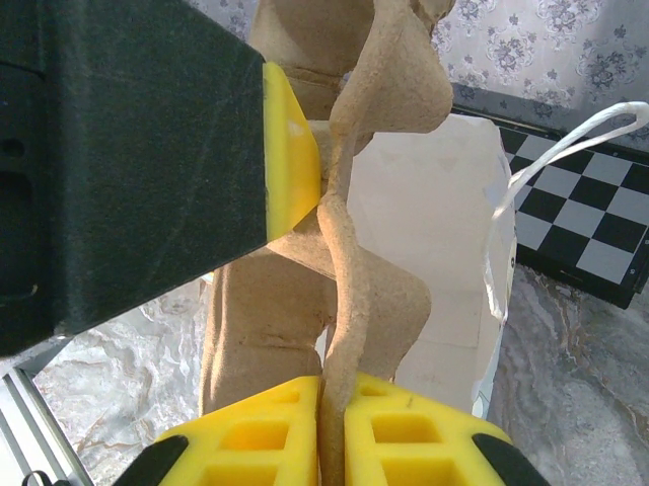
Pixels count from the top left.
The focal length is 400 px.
<question>What's the camera depth reading for the point at (413, 194)? Reply in plain English.</question>
<answer>Close to 34.0 centimetres.</answer>
<question>Answer this for the image: the point at (363, 111) closer to the camera than the point at (193, 37)? True or false?</question>
<answer>false</answer>
<question>In this picture, how far from the camera is the point at (343, 410)? Reply in plain English.</question>
<answer>It's 7.2 centimetres away.</answer>
<question>How far does the camera sit from the point at (5, 254)? Reply in plain English.</question>
<answer>Close to 5.4 centimetres.</answer>
<question>Guess how far the point at (173, 366) is from the lens. Reply in plain English.</question>
<answer>About 52.1 centimetres from the camera.</answer>
<question>If you measured straight from the point at (363, 111) to the point at (343, 410) with a ruler, what would you get? Reply in plain English.</question>
<answer>My estimate is 6.2 centimetres.</answer>
